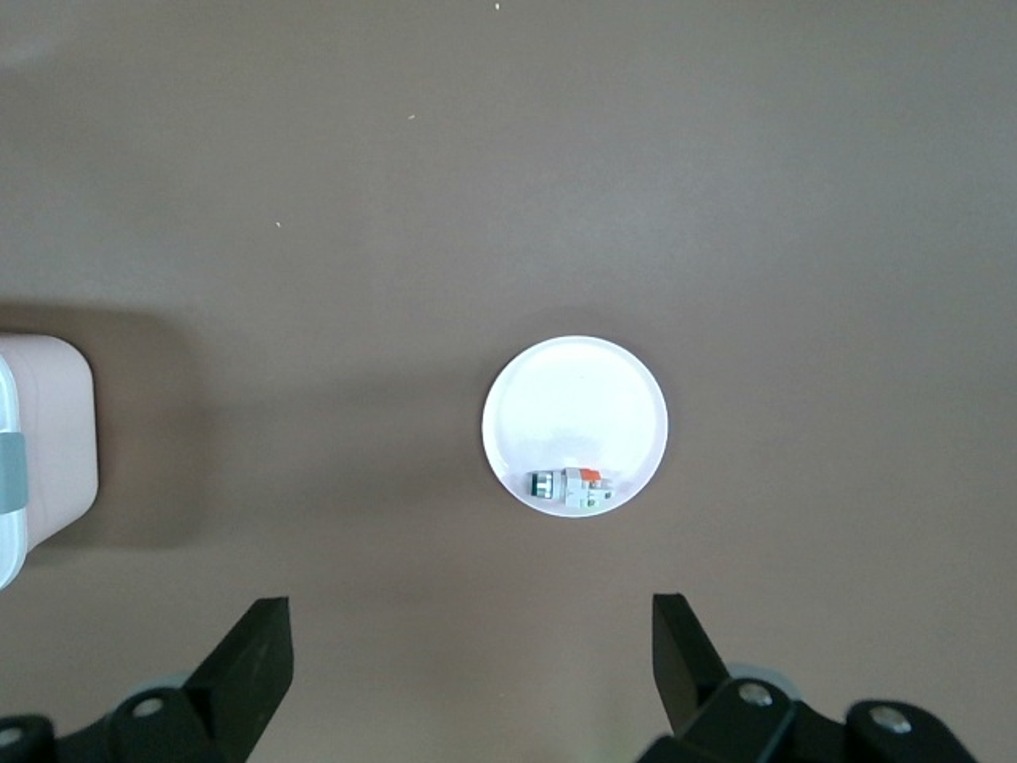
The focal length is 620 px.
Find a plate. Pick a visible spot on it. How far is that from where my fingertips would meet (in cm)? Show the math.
Where the fingertips would meet: pixel (471, 608), depth ≈ 16.4 cm
Plate: pixel (577, 401), depth ≈ 62.5 cm
Forward = object depth - fingertip depth = 62.5 - 16.4 = 46.1 cm
Right of the fingertips ≈ 7.8 cm
Down from the fingertips ≈ -4.2 cm
Straight-line distance = √(forward² + right² + down²) = √(46.1² + 7.8² + (-4.2)²) = 46.9 cm
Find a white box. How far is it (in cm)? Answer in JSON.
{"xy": [48, 398], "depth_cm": 54.5}
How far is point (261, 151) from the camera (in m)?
0.596
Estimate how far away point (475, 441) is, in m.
0.636
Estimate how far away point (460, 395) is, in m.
0.629
